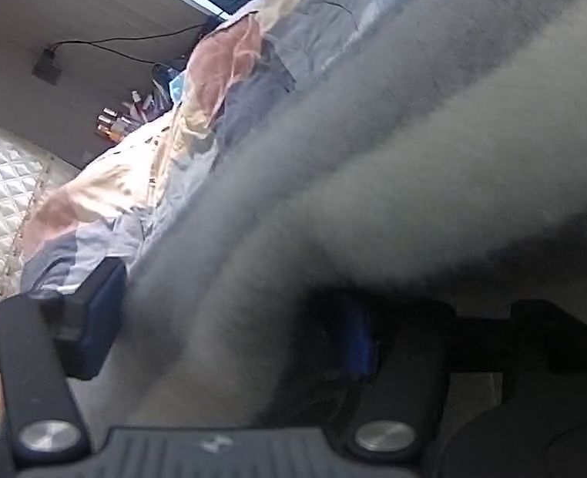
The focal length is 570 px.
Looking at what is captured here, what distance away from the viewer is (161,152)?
3.346ft

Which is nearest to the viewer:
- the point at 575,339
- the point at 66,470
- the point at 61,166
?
the point at 66,470

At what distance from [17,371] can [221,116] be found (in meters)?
0.76

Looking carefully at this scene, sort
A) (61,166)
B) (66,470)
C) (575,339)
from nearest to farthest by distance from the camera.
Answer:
(66,470), (575,339), (61,166)

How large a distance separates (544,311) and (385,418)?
40mm

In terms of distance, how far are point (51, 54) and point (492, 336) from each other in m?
1.82

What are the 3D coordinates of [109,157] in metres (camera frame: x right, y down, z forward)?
(-0.362, -0.156, 1.080)

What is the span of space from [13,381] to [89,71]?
181.6 centimetres

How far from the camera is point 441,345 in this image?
84 mm

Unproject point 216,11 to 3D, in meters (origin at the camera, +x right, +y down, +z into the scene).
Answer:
(-0.224, -0.671, 1.590)

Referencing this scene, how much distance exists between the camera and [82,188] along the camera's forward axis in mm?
1065

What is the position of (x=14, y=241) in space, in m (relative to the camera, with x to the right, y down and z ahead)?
(-0.647, 0.024, 1.227)

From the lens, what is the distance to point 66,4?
152.7cm

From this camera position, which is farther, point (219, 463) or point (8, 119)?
point (8, 119)

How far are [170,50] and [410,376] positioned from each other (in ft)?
5.64

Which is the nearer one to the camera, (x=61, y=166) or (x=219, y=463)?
(x=219, y=463)

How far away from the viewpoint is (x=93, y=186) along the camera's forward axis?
1.06m

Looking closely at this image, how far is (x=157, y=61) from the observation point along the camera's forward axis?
1.67 m

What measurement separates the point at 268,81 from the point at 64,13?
1156 mm

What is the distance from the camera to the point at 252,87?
75.0 cm

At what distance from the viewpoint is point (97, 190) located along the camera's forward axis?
1052 millimetres

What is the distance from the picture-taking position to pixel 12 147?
137.3cm
